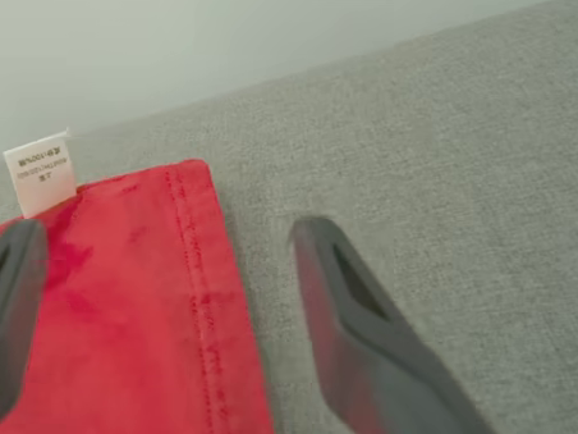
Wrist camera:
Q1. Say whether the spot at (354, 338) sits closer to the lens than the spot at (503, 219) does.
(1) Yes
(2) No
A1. 1

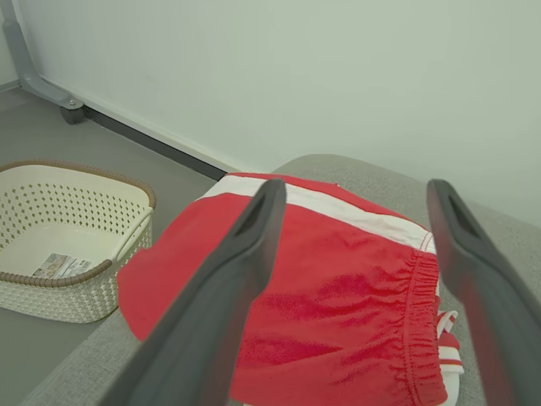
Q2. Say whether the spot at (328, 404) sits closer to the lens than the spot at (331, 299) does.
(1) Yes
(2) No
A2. 1

